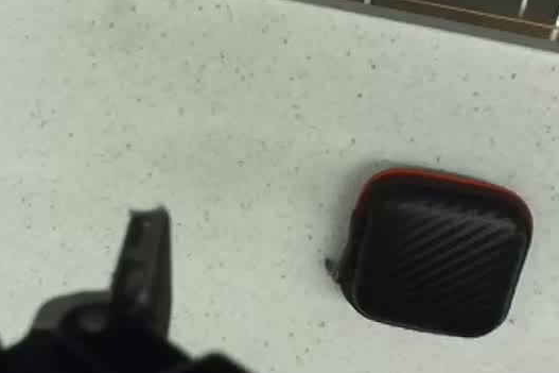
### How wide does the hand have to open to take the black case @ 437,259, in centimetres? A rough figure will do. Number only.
8

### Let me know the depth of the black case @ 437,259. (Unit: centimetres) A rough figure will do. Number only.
34

